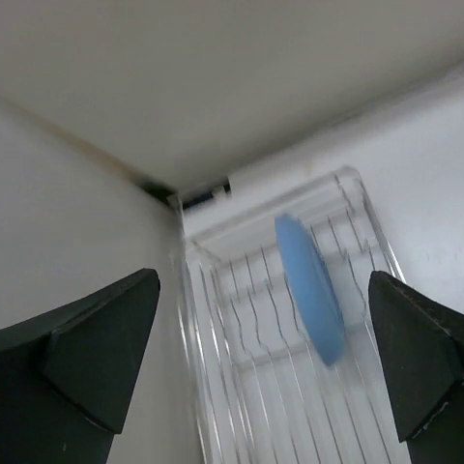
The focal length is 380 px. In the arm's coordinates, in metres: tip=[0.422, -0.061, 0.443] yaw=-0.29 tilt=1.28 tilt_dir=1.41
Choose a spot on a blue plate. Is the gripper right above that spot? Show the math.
Blue plate: at (303, 261)
Where the gripper would land: (399, 350)
Error right in the image ≈ -0.071 m
Error up in the image ≈ 0.084 m
Image right, in the arm's axes = (cos(yaw), sin(yaw)) = (cos(-0.29), sin(-0.29)) = (0.958, -0.286)
Image up, in the arm's axes = (-sin(yaw), cos(yaw)) = (0.286, 0.958)
Move = error right · image right + error up · image up = -0.071 · (0.958, -0.286) + 0.084 · (0.286, 0.958) = (-0.044, 0.101) m
New position = tip + move = (0.422, -0.061) + (-0.044, 0.101) = (0.378, 0.040) m
Distance to move = √((-0.044)² + 0.101²) = 0.110 m
Lined up (within 0.02 m)? 0.110 ≥ 0.02, so no
